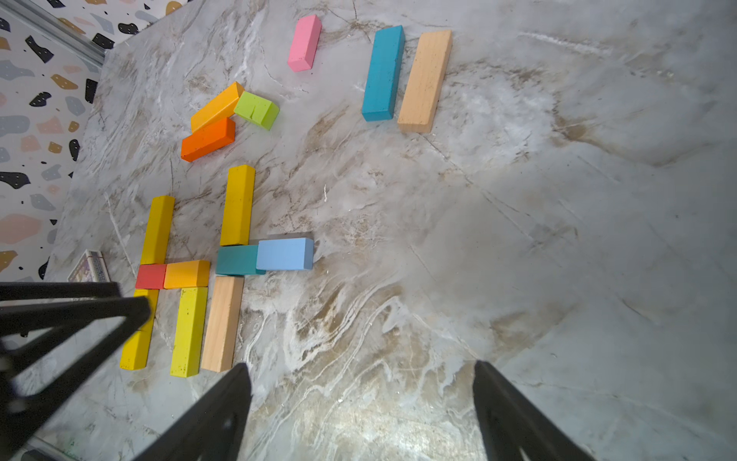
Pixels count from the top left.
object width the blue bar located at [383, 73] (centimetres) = 3.3
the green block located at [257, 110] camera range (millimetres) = 320
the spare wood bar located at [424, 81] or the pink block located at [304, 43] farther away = pink block
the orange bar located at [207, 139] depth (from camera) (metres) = 0.350
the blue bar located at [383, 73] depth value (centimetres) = 25.9
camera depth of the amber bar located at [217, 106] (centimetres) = 35.5
